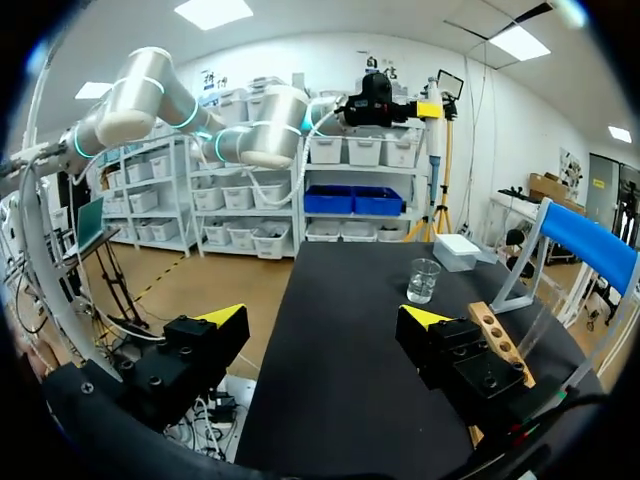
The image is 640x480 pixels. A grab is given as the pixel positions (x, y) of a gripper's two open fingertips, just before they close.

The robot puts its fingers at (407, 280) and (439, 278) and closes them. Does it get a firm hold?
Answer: Yes

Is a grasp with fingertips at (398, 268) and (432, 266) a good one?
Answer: No

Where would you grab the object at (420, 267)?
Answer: [[404, 273], [441, 282]]

